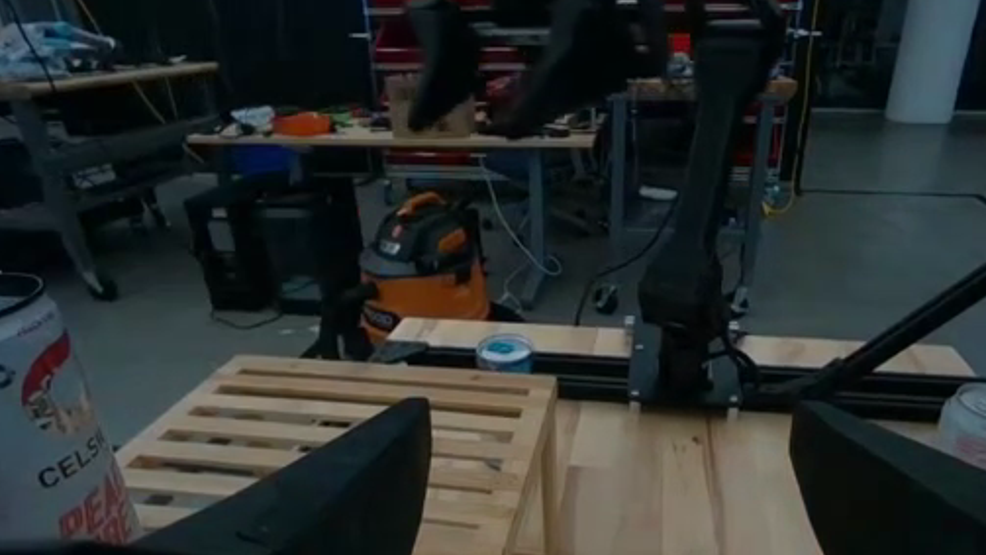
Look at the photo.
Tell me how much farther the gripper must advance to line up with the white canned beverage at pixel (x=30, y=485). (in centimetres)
About 7.7 cm.
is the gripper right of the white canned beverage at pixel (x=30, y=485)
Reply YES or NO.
YES
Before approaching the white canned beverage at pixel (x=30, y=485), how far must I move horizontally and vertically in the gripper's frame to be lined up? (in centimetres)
Left by 18.6 cm, then down by 6.3 cm.
